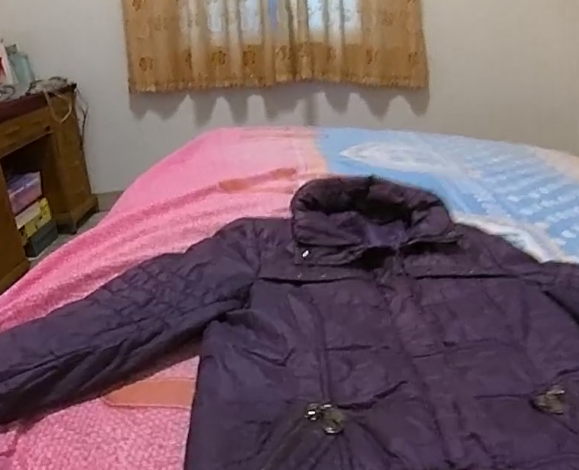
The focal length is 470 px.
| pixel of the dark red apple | not visible |
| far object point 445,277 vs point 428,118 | point 428,118 |
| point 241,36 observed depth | 2.10 m |
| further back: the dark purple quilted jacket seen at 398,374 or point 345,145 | point 345,145 |
